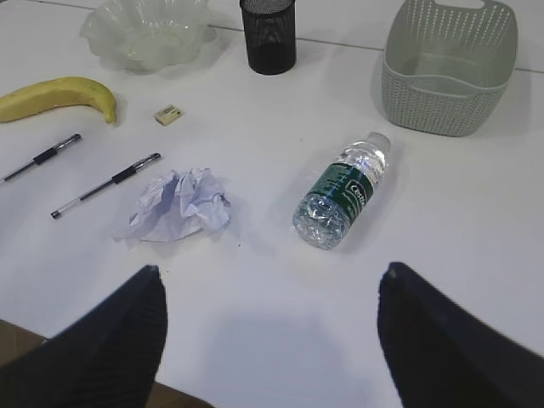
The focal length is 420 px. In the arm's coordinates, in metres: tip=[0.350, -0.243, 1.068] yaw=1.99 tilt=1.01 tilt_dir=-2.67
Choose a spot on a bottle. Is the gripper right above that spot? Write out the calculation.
Bottle: pixel (342, 191)
Where the gripper would land: (292, 401)
Gap right in the picture ~ 0.061 m
Gap up in the picture ~ 0.192 m
Picture right, in the arm's axes = (cos(yaw), sin(yaw)) = (cos(1.99), sin(1.99)) = (-0.407, 0.913)
Picture up, in the arm's axes = (-sin(yaw), cos(yaw)) = (-0.913, -0.407)
Move = gap right * picture right + gap up * picture up = 0.061 * (-0.407, 0.913) + 0.192 * (-0.913, -0.407) = (-0.200, -0.022) m
Goal = tip + move = (0.350, -0.243) + (-0.200, -0.022) = (0.150, -0.265) m
Distance to move = sqrt((-0.200)**2 + (-0.022)**2) = 0.201 m
Lined up (within 0.02 m)? 0.201 >= 0.02, so no
